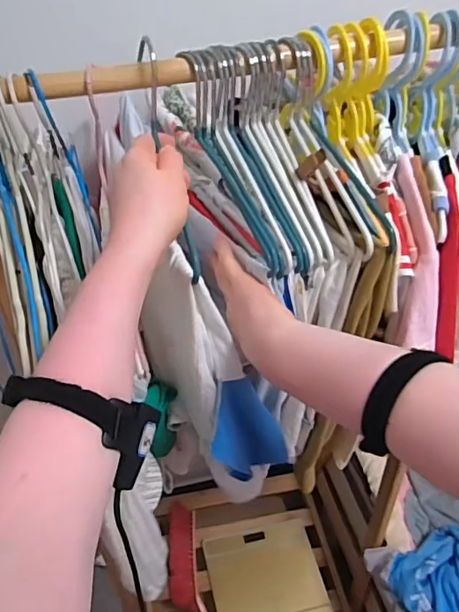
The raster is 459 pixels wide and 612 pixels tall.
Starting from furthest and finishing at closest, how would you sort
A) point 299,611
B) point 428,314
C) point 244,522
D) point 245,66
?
point 244,522, point 299,611, point 428,314, point 245,66

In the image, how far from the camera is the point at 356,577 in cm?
126.7

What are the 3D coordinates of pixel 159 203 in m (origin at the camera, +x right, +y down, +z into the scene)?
(-0.055, -0.078, 0.414)

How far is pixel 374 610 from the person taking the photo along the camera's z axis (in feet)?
3.906

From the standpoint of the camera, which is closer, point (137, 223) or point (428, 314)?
point (137, 223)

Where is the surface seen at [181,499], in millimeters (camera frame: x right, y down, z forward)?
(-138, 564, 1448)

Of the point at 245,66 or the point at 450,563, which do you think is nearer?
the point at 245,66

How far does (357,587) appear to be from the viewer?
1.268m

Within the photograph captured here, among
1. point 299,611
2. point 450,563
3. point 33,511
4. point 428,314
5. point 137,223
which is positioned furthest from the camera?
point 299,611

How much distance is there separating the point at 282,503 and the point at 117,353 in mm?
1274

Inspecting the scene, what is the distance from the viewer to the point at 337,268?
524mm

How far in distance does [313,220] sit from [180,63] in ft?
0.588

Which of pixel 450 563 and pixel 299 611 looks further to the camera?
pixel 299 611

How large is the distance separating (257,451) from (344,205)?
0.286 m

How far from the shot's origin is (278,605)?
1.254m

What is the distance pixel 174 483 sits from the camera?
774 mm

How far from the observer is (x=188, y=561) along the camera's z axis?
1316 millimetres

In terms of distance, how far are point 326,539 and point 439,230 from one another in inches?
43.96

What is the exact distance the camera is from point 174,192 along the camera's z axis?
1.400ft

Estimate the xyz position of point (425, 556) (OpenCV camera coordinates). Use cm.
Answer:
(38.1, 48.8, 98.2)

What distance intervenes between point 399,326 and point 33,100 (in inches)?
15.91

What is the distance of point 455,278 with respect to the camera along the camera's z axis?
52.7 cm

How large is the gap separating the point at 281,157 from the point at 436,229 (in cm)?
16.0
